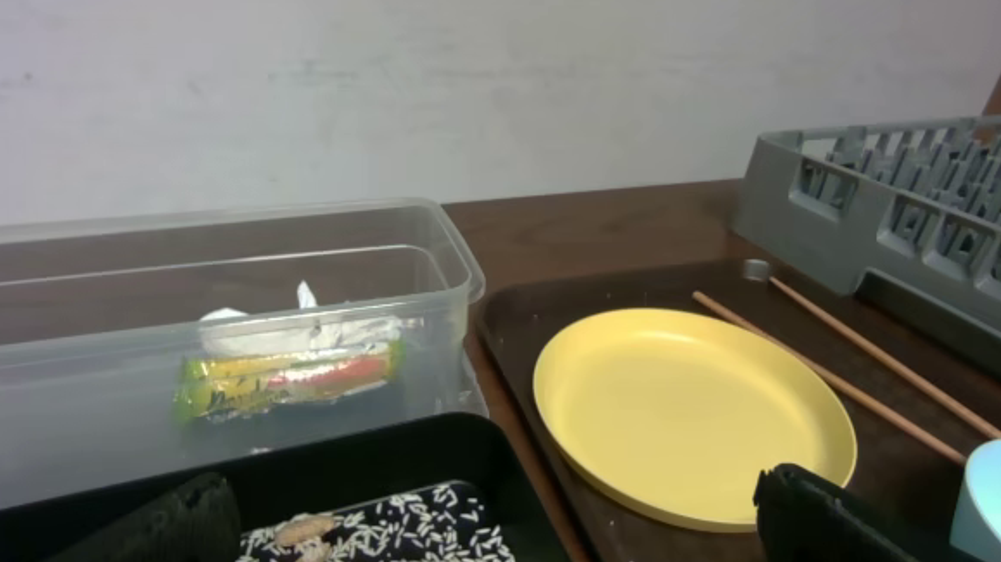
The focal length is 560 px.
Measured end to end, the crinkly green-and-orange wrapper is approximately 0.098 m.
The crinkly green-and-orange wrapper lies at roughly 0.257 m from the camera.
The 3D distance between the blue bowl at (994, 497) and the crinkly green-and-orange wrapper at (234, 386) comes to 0.372 m.
